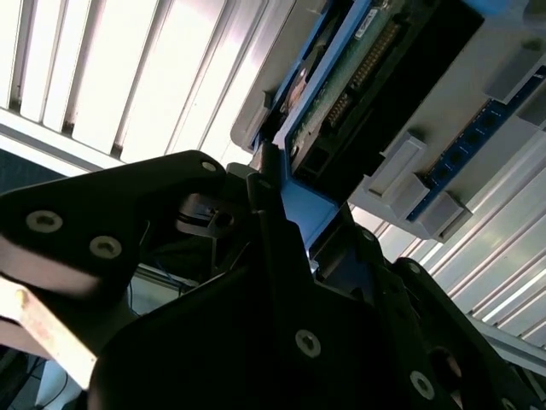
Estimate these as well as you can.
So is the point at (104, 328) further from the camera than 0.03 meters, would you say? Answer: yes
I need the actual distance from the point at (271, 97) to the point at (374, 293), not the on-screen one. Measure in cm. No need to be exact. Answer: 19
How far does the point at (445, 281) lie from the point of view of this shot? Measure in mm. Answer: 344
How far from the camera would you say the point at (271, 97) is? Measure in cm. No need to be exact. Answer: 25
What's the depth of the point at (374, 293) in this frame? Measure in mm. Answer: 86
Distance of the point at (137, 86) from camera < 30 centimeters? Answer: yes
